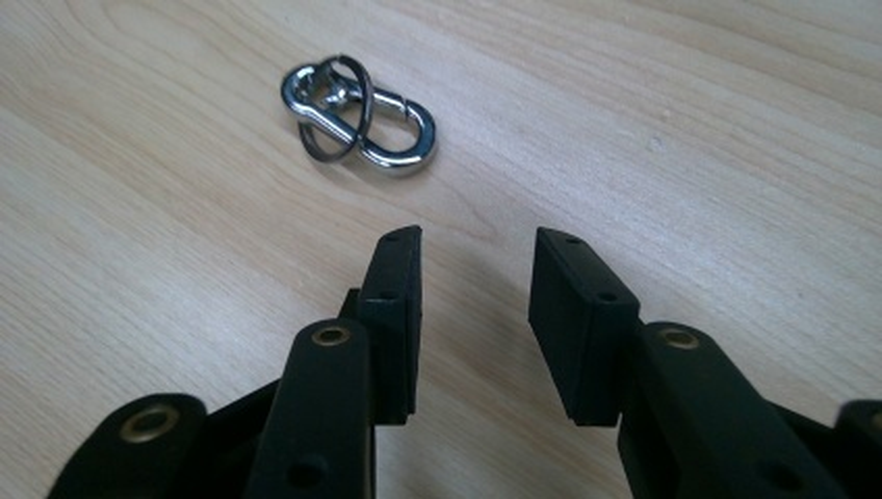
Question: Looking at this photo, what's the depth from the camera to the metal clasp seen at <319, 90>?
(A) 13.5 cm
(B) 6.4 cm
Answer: A

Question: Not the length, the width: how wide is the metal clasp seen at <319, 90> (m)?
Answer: 0.027 m.

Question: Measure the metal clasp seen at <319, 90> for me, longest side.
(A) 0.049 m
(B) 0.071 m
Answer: A

